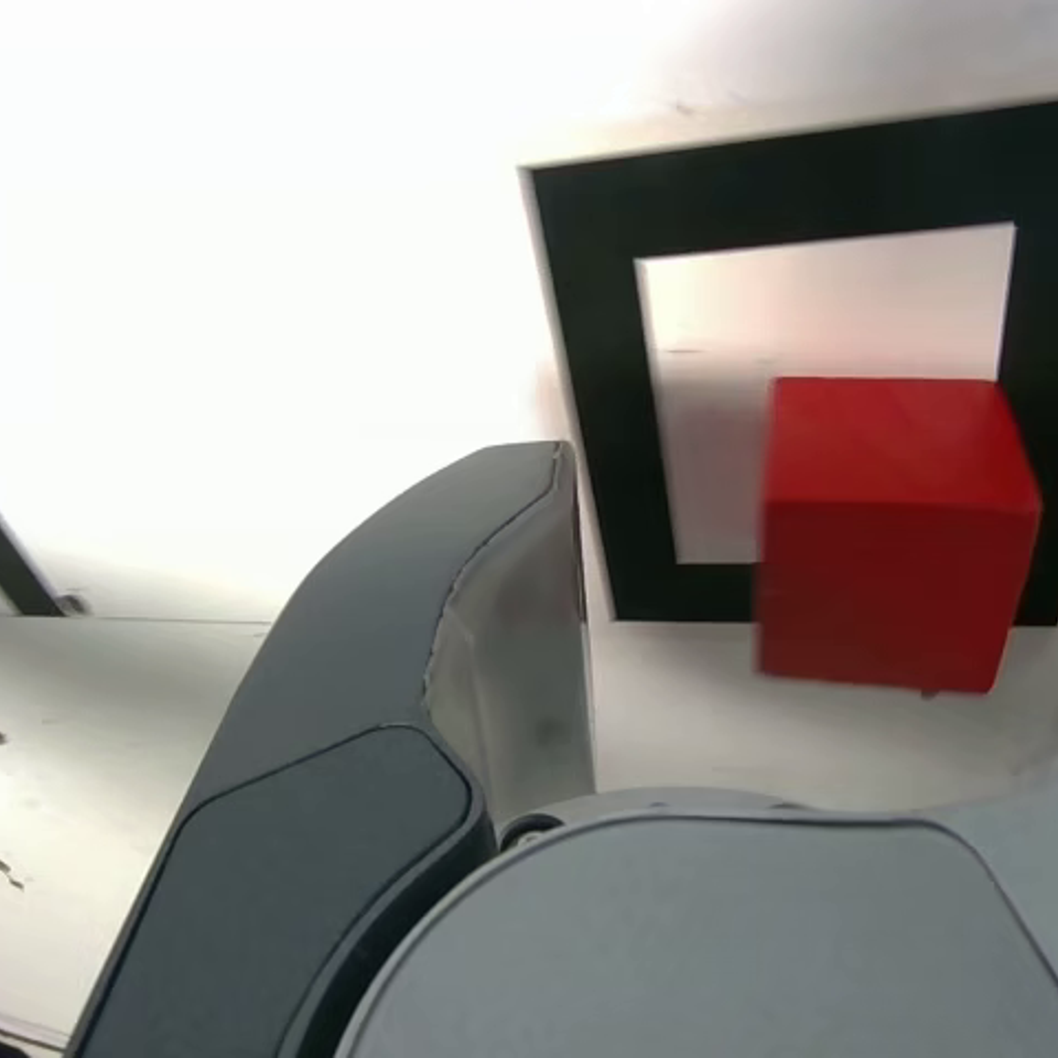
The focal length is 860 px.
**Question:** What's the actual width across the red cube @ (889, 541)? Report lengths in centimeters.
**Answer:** The breadth of the red cube @ (889, 541) is about 4.0 cm.

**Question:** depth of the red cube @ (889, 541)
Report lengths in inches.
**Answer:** The estimated depth of the red cube @ (889, 541) from the camera is 5.2 in.

